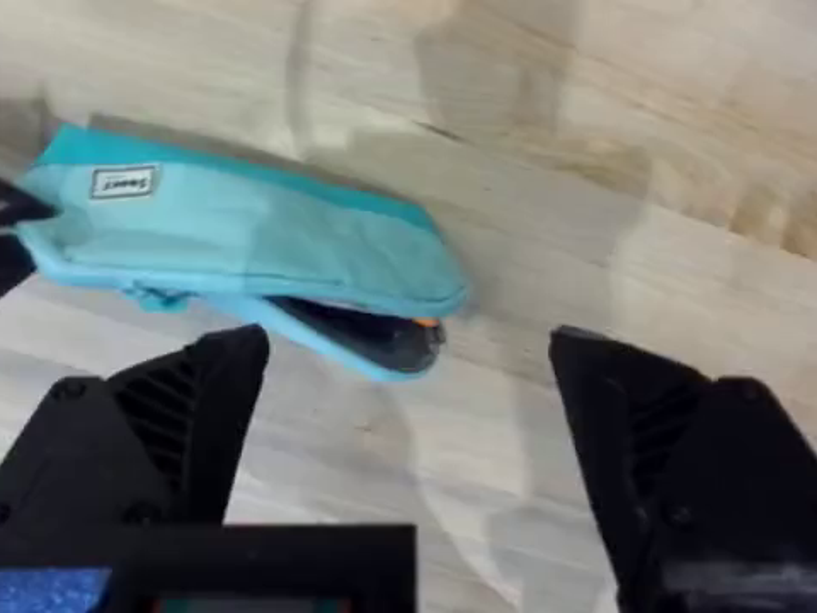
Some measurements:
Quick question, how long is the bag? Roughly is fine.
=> about 225 mm
